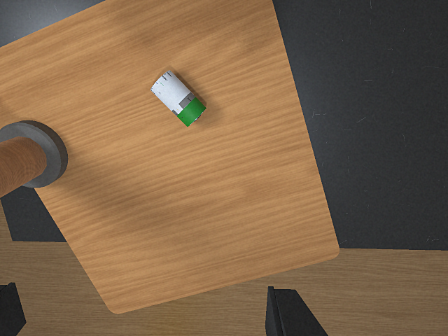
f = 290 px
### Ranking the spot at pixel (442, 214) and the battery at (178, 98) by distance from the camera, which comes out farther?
The spot at pixel (442, 214).

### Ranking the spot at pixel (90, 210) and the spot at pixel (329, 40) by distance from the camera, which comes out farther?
The spot at pixel (90, 210).

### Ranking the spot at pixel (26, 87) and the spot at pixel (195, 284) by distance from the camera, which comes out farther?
The spot at pixel (195, 284).

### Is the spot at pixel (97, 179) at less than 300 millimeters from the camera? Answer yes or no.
No.

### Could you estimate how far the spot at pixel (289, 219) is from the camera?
Around 418 millimeters.

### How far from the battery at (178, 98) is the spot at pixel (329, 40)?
Around 186 millimeters.

